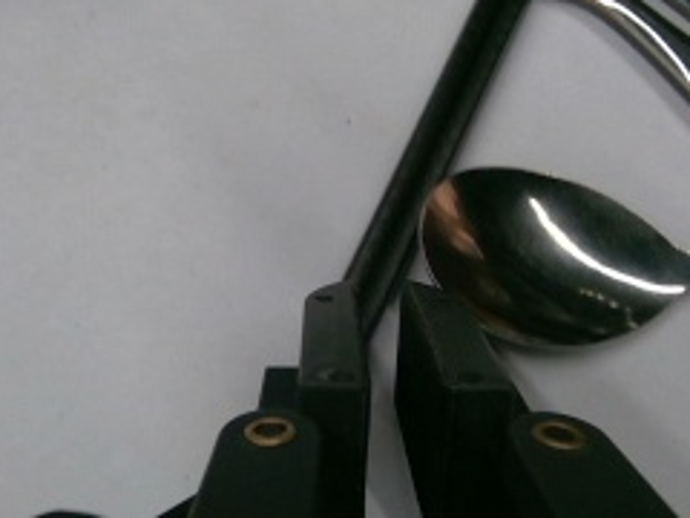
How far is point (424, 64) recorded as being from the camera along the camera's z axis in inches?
5.86

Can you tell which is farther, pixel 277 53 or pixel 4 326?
pixel 277 53

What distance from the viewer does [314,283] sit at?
0.125 m

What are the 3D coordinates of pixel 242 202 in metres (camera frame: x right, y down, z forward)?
(-0.022, -0.012, 0.133)

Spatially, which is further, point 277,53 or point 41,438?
point 277,53

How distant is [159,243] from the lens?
0.129 m

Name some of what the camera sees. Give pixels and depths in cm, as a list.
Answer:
- black chopsticks (441,136): 13.6 cm

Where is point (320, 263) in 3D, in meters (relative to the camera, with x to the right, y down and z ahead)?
(-0.005, 0.001, 0.127)

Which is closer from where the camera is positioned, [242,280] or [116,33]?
[242,280]

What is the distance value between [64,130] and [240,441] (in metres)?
0.109

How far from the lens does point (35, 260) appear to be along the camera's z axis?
0.128 meters

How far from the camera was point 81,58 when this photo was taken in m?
0.152

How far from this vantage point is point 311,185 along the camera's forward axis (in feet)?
0.442

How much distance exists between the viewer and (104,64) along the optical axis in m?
0.151

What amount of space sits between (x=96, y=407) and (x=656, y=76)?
0.139m

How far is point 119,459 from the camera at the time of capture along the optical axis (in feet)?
0.360

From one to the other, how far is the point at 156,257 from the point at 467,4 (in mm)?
97

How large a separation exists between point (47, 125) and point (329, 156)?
67mm
